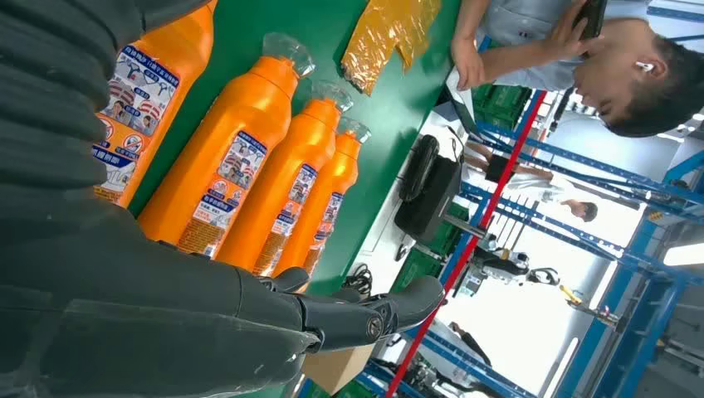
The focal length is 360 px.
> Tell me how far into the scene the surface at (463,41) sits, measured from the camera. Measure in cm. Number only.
85.2
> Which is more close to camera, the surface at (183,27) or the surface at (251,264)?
surface at (183,27)
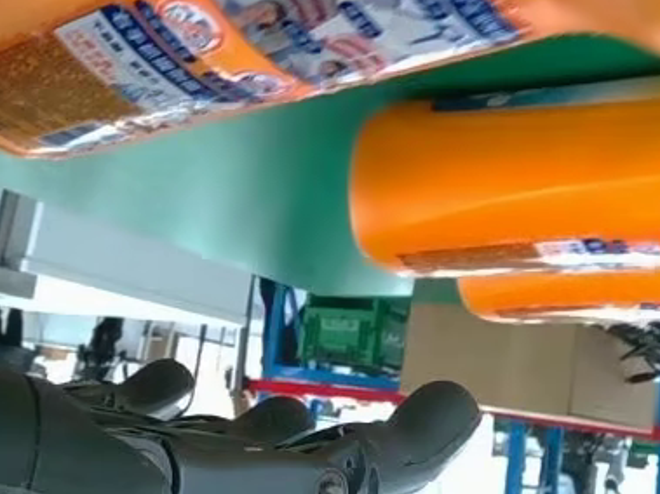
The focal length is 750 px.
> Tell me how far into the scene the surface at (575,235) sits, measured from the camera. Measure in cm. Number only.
27.4
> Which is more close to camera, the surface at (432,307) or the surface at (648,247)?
surface at (648,247)
